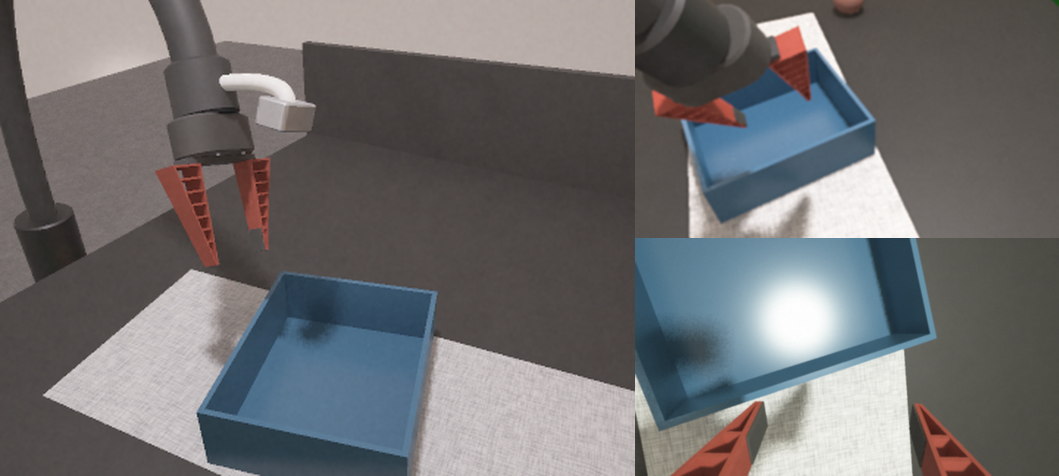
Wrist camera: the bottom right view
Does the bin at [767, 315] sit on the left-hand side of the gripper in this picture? yes
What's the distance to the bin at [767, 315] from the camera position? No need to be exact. 0.25 m
